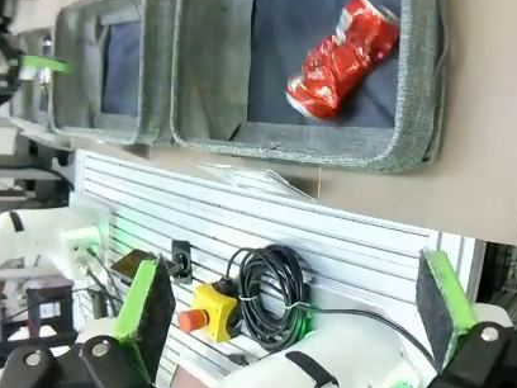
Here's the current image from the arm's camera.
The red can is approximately 51 millimeters in width.
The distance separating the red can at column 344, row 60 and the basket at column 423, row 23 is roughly 90 millimeters.
